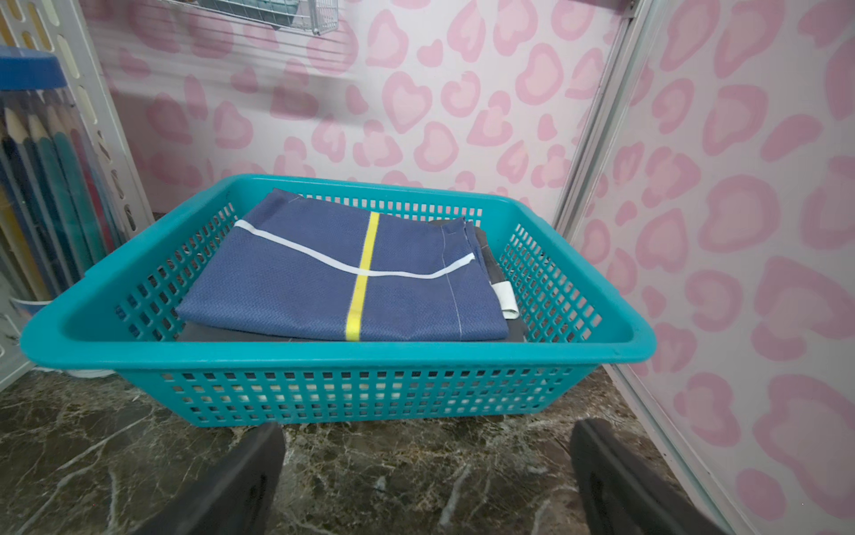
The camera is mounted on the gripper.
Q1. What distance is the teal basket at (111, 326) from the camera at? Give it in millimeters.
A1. 172

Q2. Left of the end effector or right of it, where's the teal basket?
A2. left

